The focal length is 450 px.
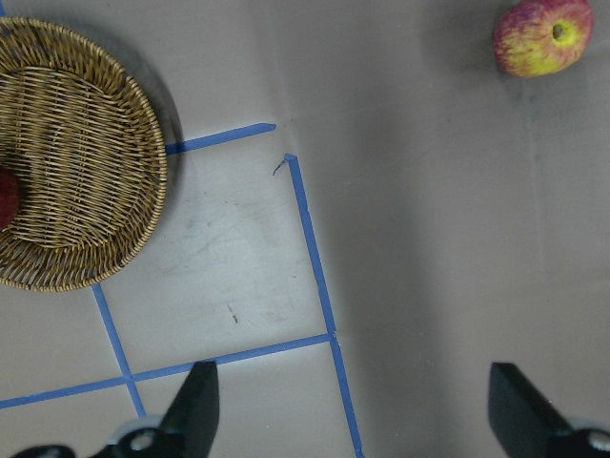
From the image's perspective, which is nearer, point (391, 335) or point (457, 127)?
point (457, 127)

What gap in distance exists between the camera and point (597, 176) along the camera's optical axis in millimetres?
460

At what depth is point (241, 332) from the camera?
50.0 centimetres

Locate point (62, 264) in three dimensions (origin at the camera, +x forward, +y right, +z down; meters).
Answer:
(0.459, -0.260, 0.037)

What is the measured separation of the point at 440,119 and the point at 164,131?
27.3cm

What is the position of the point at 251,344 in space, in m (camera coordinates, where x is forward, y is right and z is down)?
(0.504, -0.070, 0.132)

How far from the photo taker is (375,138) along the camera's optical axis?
0.444 meters

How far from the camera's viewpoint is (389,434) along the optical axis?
0.540 metres

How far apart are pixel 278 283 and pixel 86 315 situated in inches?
8.50

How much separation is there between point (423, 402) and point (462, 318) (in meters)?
0.115

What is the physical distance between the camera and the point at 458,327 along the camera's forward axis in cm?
50.4

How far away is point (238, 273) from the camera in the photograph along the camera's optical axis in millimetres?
481

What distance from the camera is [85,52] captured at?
39.4cm

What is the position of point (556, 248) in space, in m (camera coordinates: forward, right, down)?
(0.481, 0.263, 0.021)

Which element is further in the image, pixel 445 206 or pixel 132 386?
pixel 132 386

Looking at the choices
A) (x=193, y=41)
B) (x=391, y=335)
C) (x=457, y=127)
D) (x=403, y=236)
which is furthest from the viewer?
(x=391, y=335)

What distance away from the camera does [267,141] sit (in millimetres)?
442

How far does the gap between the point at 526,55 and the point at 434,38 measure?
8.6 cm

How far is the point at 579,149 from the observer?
0.451 m

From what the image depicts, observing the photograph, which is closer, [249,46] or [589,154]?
[249,46]

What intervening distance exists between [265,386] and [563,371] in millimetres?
352

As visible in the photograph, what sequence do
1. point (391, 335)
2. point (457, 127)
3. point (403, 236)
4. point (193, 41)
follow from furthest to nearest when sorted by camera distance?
point (391, 335) → point (403, 236) → point (457, 127) → point (193, 41)

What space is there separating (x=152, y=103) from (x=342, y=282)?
10.47 inches
